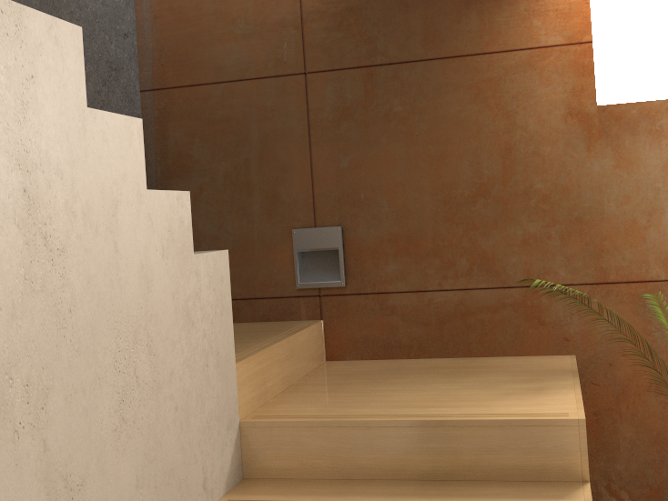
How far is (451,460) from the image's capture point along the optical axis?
2.40 meters

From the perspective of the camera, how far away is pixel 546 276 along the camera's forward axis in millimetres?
3270

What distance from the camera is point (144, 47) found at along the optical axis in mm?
3682

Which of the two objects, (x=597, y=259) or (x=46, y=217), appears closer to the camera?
(x=46, y=217)

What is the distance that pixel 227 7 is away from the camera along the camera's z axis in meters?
3.57

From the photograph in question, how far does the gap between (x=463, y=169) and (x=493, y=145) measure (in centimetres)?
16

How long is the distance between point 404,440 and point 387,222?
3.97 feet

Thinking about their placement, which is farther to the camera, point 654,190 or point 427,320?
point 427,320

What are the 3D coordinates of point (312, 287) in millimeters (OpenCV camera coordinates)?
(-92, 161, 3513)

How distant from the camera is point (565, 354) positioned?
10.7 feet

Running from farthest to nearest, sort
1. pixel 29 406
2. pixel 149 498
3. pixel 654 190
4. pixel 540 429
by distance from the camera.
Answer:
1. pixel 654 190
2. pixel 540 429
3. pixel 149 498
4. pixel 29 406

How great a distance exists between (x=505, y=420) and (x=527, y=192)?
1210 mm

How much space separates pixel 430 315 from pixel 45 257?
6.67 ft

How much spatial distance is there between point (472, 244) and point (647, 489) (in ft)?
3.91

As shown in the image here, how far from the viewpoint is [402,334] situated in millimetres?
3440

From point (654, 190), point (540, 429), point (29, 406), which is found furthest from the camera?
point (654, 190)

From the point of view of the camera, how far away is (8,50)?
1.56 meters

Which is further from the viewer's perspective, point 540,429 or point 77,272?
point 540,429

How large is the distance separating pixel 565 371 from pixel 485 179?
849 mm

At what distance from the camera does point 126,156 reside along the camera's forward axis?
1.97 m

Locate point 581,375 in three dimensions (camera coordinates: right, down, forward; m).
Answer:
(1.00, 0.51, 3.25)

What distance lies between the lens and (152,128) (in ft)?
12.1

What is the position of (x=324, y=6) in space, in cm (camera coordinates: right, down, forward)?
(-4, -105, 345)
